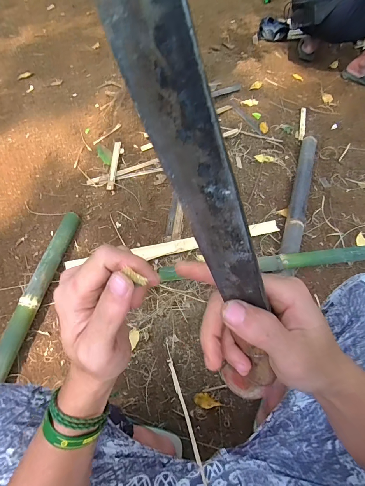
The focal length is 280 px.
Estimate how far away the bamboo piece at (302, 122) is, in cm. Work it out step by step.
Edges: (304, 107), (300, 141)
Actual size ≈ 16.1 cm
Size in the image = √((304 - 300)² + (141 - 107)²) = 34 px
Distance = focal length × actual size / size in the image = 280 × 16.1 / 34 = 132.6 cm
